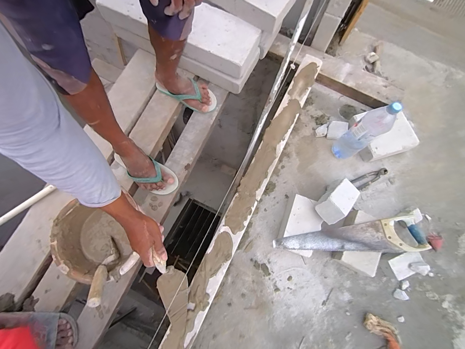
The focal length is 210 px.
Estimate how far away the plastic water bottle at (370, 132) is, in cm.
76.3
